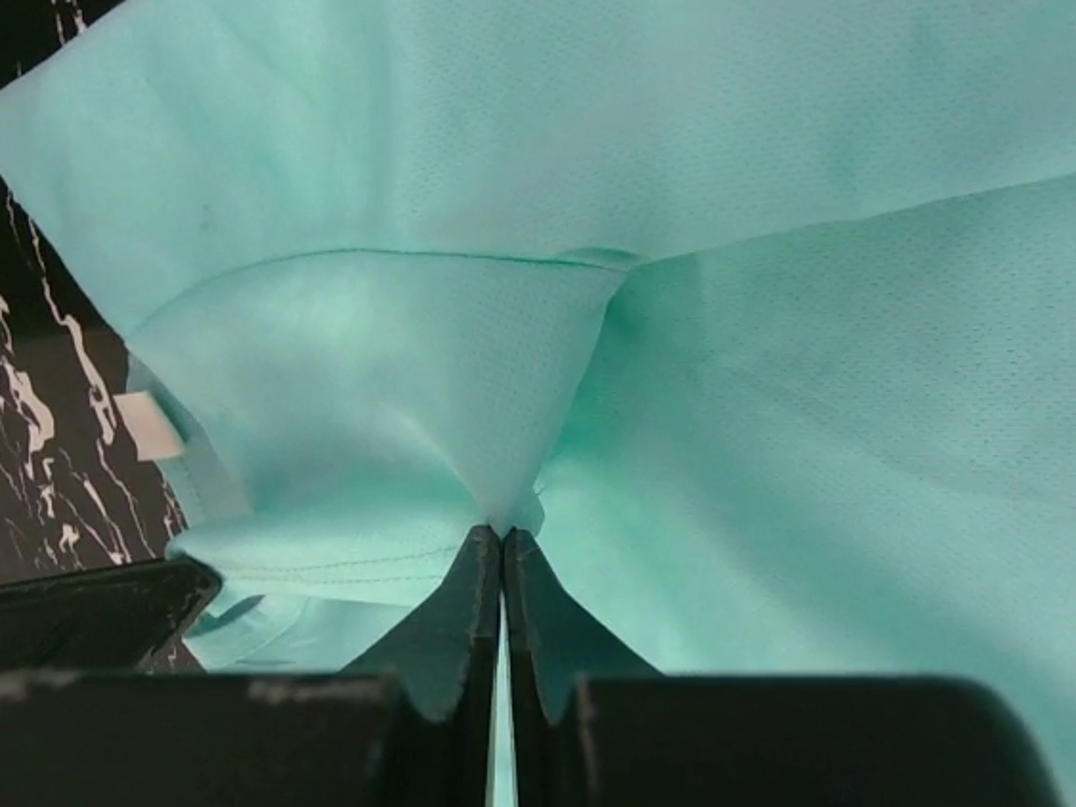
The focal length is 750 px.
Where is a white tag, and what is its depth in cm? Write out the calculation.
Location: (148, 423)
Endpoints: (136, 393), (164, 458)
Apparent span = √((164 − 136)² + (458 − 393)²) = 71 px
Actual span ≈ 2.5 cm
Distance = focal length × actual span ÷ apparent span = 750 × 2.5 ÷ 71 = 26.4 cm
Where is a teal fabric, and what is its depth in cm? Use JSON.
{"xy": [708, 283], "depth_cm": 16.2}
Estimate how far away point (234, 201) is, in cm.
20.5
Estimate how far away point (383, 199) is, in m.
0.179
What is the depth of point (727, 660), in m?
0.189
